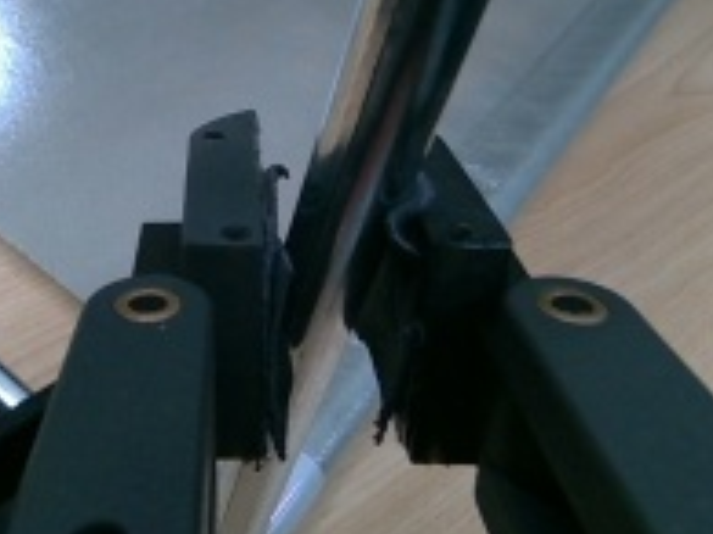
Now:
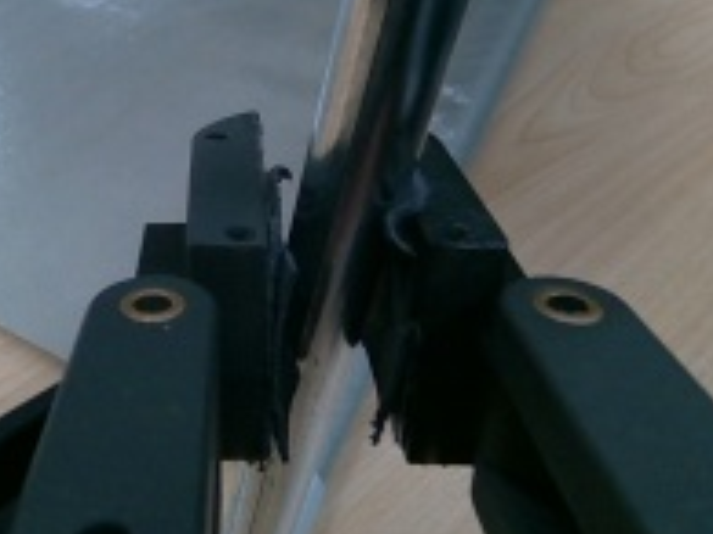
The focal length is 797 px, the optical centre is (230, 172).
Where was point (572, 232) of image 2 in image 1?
out of view
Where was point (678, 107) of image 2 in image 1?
out of view
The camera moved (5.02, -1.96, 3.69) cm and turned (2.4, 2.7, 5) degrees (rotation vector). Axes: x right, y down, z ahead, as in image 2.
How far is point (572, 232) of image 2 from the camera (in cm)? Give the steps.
Same point in image 1: out of view, so can't triangulate
Depth by eye: about 22.6 cm
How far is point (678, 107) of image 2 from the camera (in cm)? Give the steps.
Same point in image 1: out of view, so can't triangulate
Depth by eye: about 28.3 cm
